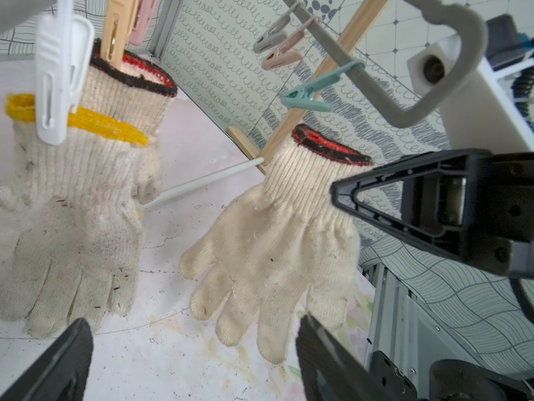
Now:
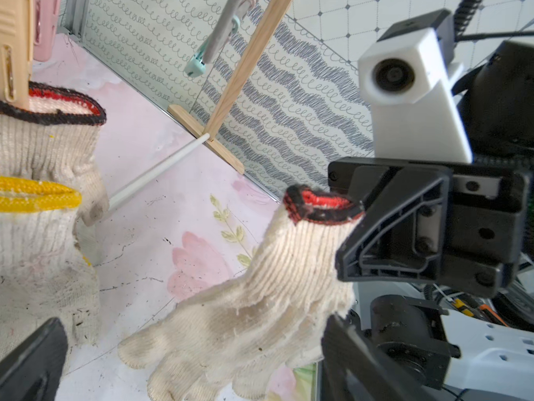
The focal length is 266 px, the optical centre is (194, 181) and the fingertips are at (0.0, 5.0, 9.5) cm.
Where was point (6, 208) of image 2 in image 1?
[92, 127]
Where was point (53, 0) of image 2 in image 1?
out of view
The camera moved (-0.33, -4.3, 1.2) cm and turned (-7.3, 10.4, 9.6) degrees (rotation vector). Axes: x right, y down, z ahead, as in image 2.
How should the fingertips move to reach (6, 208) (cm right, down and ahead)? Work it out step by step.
Same point in image 1: (92, 127)
Lens distortion: small
Without the rotation = (92, 127) rotated by (7.3, -10.4, -9.6) degrees = (15, 108)
Shift in y = 108 - 208 = -100 px
Pixels from centre = 108 - 181 = -73 px
Depth = (focal length * move down - pixels from centre * move ahead) / shift = (266 * (-4.3) - (-73) * 1.2) / (-100) = (-1143.8 - (-87.6)) / (-100) = -1056.2 / (-100) = 10.6 cm
Right of the camera = (x - centre x) * depth / focal length = (6 - 194) * 10.6 / 266 = -7.5 cm
Down from the camera = (y - centre y) * depth / focal length = (208 - 181) * 10.6 / 266 = 1.1 cm
From the fingertips = (right, down, depth) - fingertips = (-7.5, 1.1, 10.6) - (0.0, 5.0, 9.5) = (-7.5, -3.9, 1.1) cm
Between the fingers? no
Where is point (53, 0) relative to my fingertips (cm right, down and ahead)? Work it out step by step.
Same point in image 1: out of view, so can't triangulate
Depth by eye: about 16.2 cm
Right of the camera: about -8.6 cm
Down from the camera: about -10.3 cm
From the fingertips = (right, down, depth) - fingertips = (-8.6, -10.3, 16.2) - (0.0, 5.0, 9.5) = (-8.6, -15.3, 6.7) cm
Between the fingers? no
